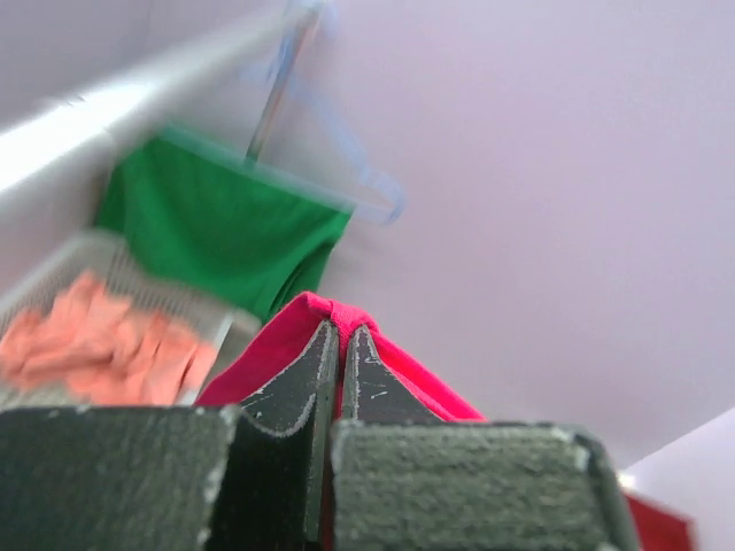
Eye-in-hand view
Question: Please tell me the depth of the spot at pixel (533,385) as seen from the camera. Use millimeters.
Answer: Approximately 893 millimeters

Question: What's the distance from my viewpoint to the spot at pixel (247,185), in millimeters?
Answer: Approximately 602 millimeters

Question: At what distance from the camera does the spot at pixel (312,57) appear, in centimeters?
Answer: Approximately 57.1 centimeters

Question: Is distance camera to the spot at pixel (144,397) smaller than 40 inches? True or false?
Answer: True

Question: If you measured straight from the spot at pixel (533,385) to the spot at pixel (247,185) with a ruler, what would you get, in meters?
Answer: Approximately 0.664 meters

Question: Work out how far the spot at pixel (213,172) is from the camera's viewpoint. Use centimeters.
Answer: Approximately 60.1 centimeters

